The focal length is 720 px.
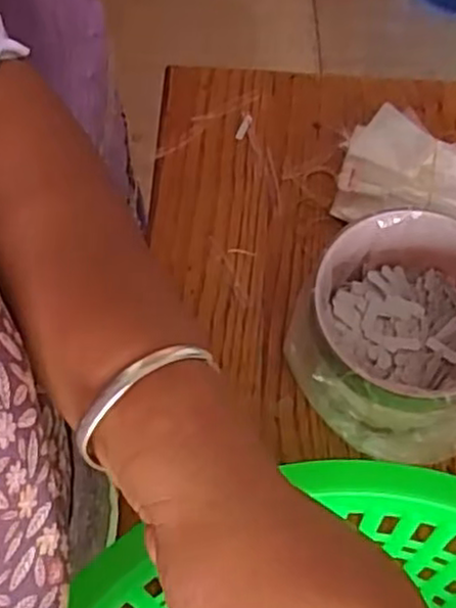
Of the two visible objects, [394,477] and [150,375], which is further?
[394,477]

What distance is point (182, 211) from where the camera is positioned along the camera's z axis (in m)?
0.52

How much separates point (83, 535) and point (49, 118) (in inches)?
8.42

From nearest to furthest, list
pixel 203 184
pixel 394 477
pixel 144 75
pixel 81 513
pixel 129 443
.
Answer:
pixel 129 443 < pixel 394 477 < pixel 81 513 < pixel 203 184 < pixel 144 75

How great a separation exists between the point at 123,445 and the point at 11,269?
0.266ft

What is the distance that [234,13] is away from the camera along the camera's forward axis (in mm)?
1309

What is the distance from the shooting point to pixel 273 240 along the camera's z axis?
508 millimetres

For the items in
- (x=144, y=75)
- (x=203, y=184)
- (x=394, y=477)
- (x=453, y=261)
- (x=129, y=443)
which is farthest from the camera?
(x=144, y=75)

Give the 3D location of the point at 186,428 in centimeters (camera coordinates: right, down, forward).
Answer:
(-1.2, 3.7, 21.5)

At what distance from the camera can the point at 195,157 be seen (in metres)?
0.54

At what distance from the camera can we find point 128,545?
31.6 centimetres

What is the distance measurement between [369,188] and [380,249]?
0.202ft

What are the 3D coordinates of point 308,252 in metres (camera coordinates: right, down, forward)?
(0.055, -0.035, 0.501)

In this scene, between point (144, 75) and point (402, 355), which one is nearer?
point (402, 355)

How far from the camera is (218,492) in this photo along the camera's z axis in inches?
8.12

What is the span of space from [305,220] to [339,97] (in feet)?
0.35

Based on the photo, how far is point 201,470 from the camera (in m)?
0.21

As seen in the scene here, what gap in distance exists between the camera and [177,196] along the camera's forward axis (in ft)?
1.72

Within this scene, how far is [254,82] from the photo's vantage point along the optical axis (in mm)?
552

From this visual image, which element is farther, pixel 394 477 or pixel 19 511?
pixel 394 477

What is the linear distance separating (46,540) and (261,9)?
1.24m

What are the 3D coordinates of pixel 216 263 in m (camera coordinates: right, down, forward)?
(-0.008, -0.028, 0.497)

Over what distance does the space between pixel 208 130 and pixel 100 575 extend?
33.9cm
